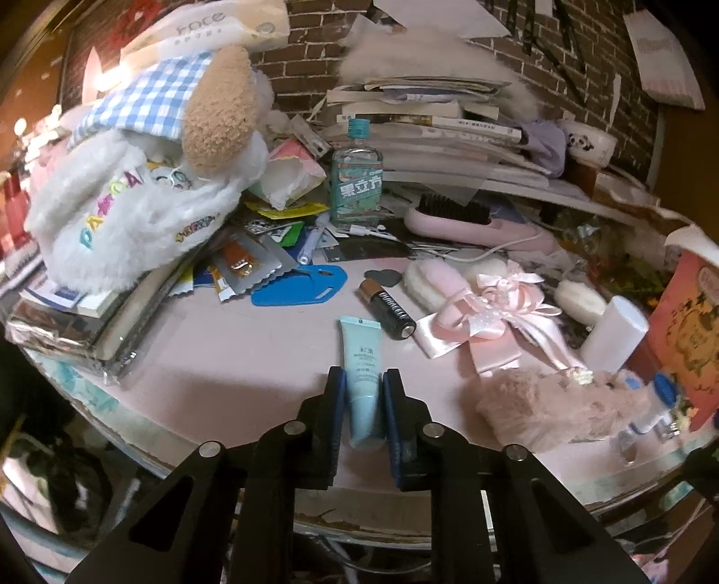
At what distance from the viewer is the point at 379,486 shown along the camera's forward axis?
0.313 ft

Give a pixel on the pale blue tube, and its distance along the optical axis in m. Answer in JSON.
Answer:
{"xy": [363, 382], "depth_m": 0.117}

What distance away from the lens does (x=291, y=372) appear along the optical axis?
0.137 metres

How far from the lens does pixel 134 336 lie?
125 mm

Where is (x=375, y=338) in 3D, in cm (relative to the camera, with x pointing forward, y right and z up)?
(15.1, 0.9, -1.8)

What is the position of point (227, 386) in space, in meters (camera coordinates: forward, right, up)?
(0.124, -0.066, -0.040)

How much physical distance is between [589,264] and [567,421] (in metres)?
0.315

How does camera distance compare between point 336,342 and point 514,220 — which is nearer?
point 336,342

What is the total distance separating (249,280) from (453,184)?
0.759ft

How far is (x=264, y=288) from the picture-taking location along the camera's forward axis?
184 mm

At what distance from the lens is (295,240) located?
0.231 m

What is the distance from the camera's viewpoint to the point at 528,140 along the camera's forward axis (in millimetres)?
275

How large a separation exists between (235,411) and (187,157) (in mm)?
146

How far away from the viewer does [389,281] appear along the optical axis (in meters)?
0.211

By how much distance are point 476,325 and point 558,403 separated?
0.208 feet

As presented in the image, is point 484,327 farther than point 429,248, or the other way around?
point 429,248

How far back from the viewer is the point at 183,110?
0.372ft

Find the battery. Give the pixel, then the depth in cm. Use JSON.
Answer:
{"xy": [388, 314], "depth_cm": 16.6}

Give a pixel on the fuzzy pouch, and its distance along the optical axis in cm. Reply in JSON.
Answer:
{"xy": [553, 409], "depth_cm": 8.5}

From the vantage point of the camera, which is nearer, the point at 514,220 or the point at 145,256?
the point at 145,256
